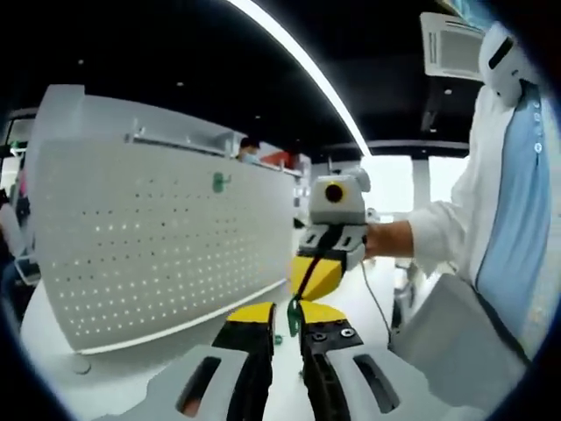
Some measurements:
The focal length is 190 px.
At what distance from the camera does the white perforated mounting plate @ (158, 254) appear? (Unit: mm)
280
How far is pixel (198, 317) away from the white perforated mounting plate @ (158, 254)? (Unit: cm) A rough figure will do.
18
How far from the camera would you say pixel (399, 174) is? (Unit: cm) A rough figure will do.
442
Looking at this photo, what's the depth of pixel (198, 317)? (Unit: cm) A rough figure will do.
35
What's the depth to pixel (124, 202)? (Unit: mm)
224
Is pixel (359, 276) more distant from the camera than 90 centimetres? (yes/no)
No
